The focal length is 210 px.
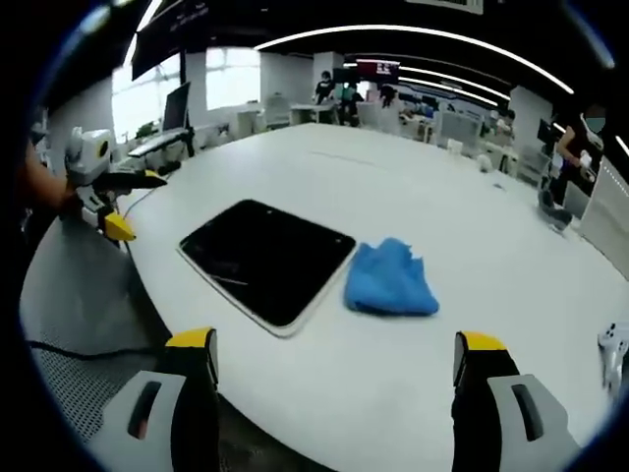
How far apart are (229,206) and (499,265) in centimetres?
48.5

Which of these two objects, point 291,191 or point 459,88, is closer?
point 291,191

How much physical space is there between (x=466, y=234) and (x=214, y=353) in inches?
15.19

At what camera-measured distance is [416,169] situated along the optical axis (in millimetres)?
557

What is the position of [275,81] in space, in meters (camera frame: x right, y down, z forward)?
(-1.546, -4.808, 4.751)

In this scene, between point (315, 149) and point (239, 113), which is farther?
point (239, 113)

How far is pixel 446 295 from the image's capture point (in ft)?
0.692

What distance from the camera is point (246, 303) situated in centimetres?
19.4

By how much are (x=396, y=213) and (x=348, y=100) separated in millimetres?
4240

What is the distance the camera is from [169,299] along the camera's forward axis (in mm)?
189

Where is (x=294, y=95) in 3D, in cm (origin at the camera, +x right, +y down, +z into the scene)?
(-105.9, -470.4, 549.5)

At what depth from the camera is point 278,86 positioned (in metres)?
4.914

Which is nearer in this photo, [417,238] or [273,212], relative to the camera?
[417,238]

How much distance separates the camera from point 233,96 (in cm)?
412.2

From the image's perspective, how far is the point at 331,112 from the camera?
3.905 metres

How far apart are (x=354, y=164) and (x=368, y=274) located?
16.20 inches

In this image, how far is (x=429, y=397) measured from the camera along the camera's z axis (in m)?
0.124

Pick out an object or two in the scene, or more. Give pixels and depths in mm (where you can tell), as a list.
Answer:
- table (412, 187): 445 mm
- mirror (265, 258)
- cloth (391, 279): 199 mm
